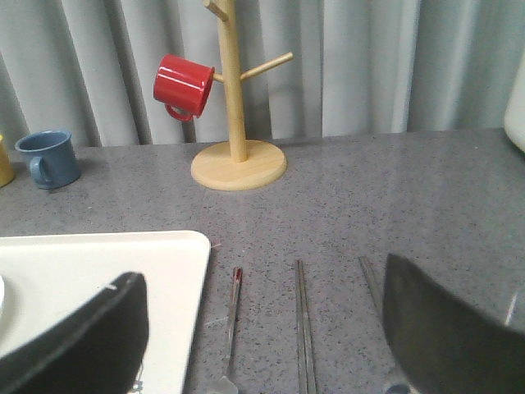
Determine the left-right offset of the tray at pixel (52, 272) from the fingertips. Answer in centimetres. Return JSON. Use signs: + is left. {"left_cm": 23.0}
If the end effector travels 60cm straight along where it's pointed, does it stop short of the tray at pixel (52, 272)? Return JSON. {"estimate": false}
